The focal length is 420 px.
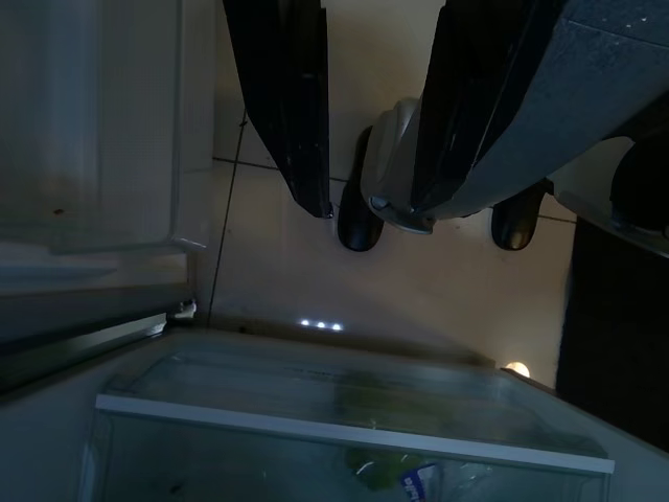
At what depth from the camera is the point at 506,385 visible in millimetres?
611

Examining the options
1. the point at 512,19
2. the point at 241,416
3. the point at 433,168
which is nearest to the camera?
the point at 512,19

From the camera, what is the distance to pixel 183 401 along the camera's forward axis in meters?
0.364

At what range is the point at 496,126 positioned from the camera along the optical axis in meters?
0.078

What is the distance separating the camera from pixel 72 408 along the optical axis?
1.030ft

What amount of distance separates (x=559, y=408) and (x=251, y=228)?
1.641 feet

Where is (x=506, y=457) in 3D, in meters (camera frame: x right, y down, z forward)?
(0.151, 0.176, 0.362)

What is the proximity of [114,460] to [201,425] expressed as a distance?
77 mm

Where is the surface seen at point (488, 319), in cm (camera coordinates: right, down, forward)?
(25.4, 10.2, 68.4)

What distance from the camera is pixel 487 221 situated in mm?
683

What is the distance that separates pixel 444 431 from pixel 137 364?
1.048 feet

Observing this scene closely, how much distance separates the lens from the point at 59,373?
1.064ft

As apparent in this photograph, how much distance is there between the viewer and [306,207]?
0.104m

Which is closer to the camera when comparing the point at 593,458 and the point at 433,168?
the point at 433,168

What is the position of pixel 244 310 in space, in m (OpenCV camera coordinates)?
(-0.146, 0.084, 0.666)

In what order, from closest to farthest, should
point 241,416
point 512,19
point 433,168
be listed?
point 512,19, point 433,168, point 241,416

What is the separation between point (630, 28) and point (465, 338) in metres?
0.631

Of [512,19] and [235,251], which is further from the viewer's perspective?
[235,251]

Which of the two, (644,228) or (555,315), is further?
(555,315)

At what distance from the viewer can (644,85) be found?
4.52 inches

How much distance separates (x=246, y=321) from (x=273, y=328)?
0.045 m

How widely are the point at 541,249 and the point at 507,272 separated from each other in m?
0.075

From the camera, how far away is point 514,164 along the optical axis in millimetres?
163
